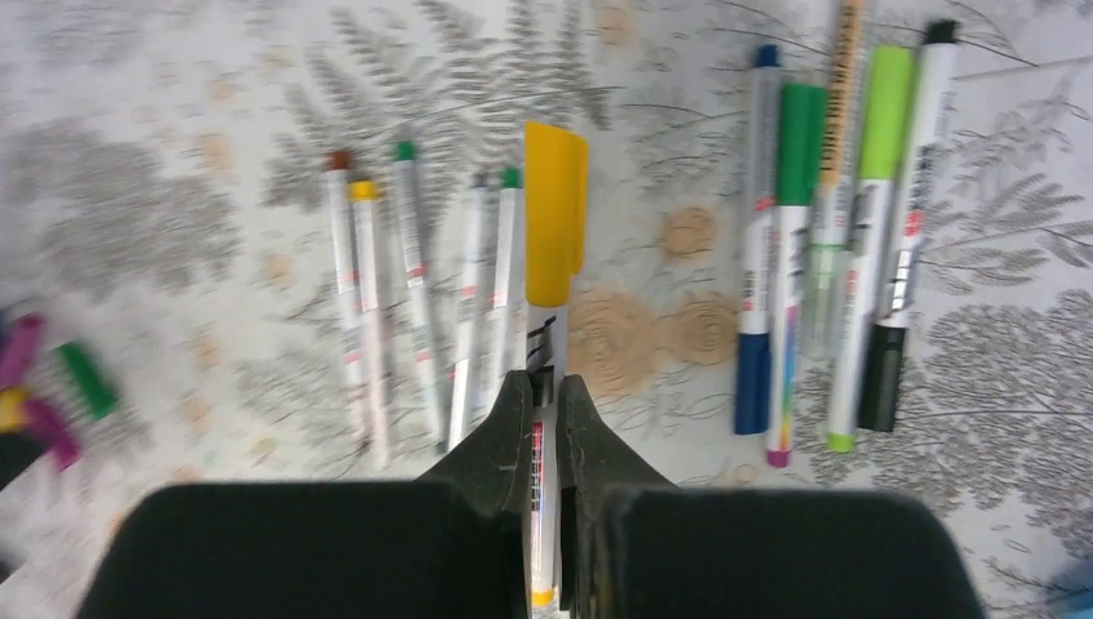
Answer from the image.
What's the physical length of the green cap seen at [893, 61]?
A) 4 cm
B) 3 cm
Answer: A) 4 cm
